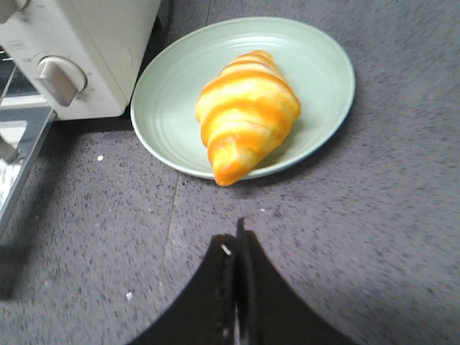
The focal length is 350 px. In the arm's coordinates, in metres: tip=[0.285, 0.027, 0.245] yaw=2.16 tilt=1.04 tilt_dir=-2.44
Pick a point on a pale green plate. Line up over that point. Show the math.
Pale green plate: pixel (317, 67)
Where the gripper would land: below the image
Gap right in the image ≈ 0.060 m
Gap up in the image ≈ 0.227 m
Image right, in the arm's axes = (cos(yaw), sin(yaw)) = (cos(2.16), sin(2.16)) = (-0.556, 0.831)
Image up, in the arm's axes = (-sin(yaw), cos(yaw)) = (-0.831, -0.556)
Move = gap right × image right + gap up × image up = 0.060 × (-0.556, 0.831) + 0.227 × (-0.831, -0.556) = (-0.222, -0.076) m
Goal = tip + move = (0.285, 0.027) + (-0.222, -0.076) = (0.063, -0.049) m
Distance to move = √((-0.222)² + (-0.076)²) = 0.235 m
Lined up before moving (within 0.02 m)? 0.235 ≥ 0.02, so no
